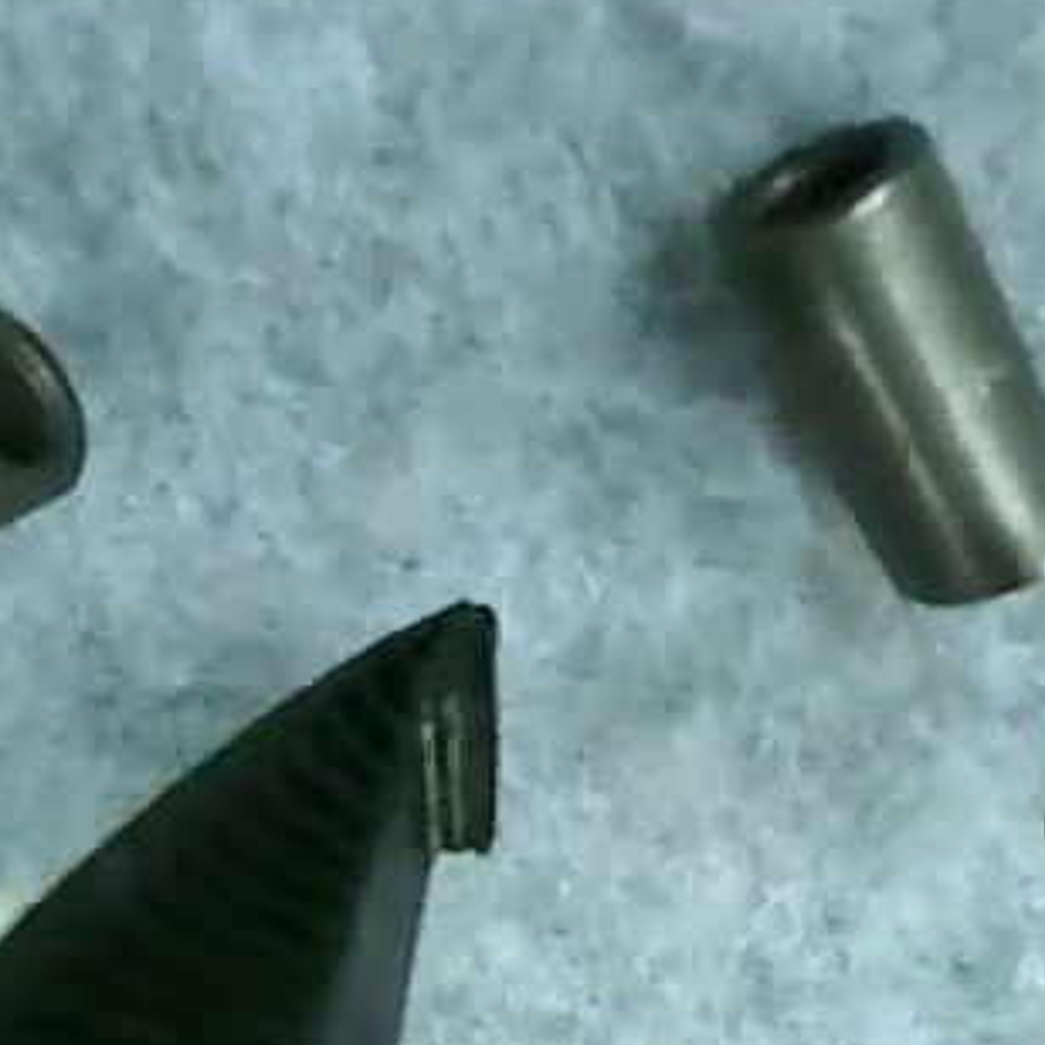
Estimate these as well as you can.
Ignore everything else; how wide is the dark sleeve in millimeters?
Answer: 17 mm
How long is the dark sleeve at its longest point?
a. 38 mm
b. 20 mm
Answer: a
